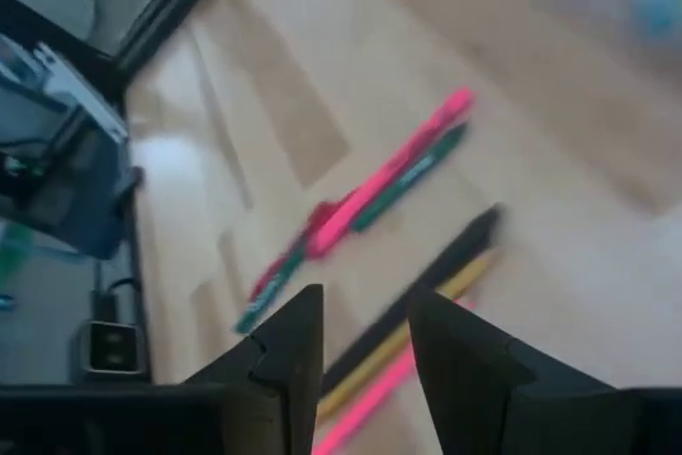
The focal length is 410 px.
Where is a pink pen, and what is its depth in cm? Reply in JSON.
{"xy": [451, 112], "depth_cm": 24.3}
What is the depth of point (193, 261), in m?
0.349
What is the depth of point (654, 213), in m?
0.169
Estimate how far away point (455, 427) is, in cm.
7.8
